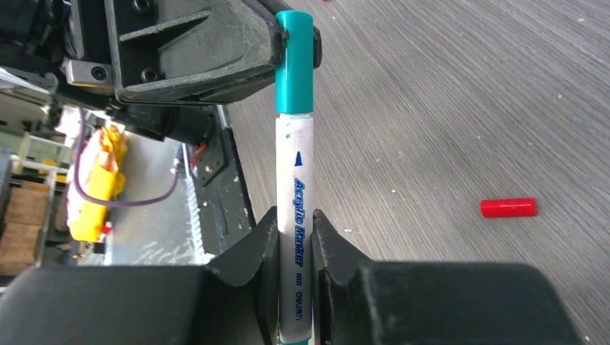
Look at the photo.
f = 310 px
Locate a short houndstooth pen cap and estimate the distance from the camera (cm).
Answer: Not found
Which lies at a shorter distance from the camera: the teal cap or pixel (31, 247)?
Answer: The teal cap
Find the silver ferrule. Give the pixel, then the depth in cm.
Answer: Silver ferrule not found
